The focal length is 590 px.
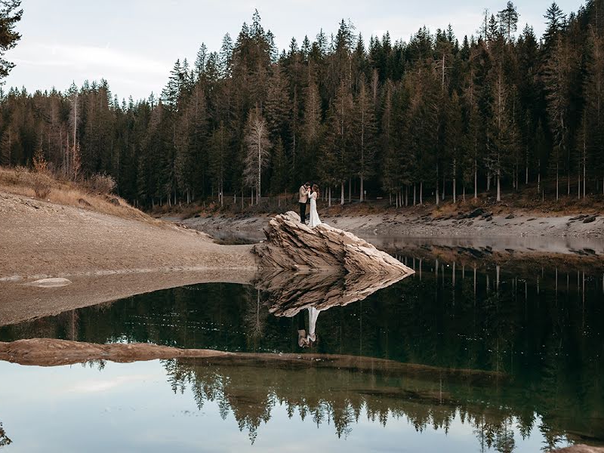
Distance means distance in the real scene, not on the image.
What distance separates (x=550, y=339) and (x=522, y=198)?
57.8m

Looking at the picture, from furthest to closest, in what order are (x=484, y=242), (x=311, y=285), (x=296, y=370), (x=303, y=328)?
(x=484, y=242)
(x=311, y=285)
(x=303, y=328)
(x=296, y=370)

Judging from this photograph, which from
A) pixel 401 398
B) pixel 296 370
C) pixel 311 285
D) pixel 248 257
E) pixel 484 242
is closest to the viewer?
pixel 401 398

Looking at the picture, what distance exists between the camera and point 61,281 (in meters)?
24.6

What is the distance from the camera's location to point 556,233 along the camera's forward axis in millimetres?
57341

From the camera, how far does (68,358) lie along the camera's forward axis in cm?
1278

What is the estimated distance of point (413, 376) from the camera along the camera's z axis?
11.7 m

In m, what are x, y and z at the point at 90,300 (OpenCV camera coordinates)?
(-7.45, 2.63, 20.78)

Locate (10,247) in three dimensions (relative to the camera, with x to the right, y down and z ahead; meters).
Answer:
(-13.37, 0.95, 26.99)

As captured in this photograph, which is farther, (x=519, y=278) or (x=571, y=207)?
(x=571, y=207)

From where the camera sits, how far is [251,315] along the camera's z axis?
63.8ft

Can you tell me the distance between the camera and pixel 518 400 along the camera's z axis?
10171 millimetres

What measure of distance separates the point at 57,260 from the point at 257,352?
56.0 feet

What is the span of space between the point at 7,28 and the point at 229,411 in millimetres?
31643

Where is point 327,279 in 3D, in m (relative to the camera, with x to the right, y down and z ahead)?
(1.24, 2.61, 28.76)

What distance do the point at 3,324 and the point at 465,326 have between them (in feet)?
42.9

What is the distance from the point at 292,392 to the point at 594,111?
7305 cm

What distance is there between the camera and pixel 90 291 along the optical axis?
75.6 feet

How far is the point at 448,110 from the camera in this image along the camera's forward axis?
7931 cm

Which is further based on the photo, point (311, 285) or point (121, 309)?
point (311, 285)

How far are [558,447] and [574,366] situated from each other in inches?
197

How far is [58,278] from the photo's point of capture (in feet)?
82.9

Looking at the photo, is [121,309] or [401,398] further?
[121,309]
